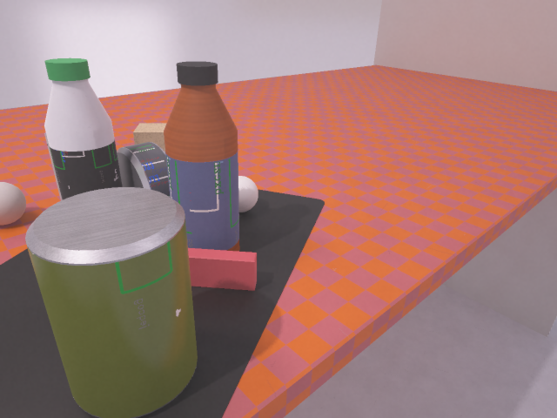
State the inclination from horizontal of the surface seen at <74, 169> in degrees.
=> Approx. 90 deg.
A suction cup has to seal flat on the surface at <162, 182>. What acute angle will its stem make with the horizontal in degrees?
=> Approx. 27 deg.
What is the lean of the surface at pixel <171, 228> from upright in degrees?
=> Approx. 46 deg.
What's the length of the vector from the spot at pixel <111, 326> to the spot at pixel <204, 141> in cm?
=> Approx. 15.2 cm.
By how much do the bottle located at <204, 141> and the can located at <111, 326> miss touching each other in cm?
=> Approx. 7.2 cm.
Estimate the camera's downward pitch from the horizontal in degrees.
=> Approx. 27 deg.
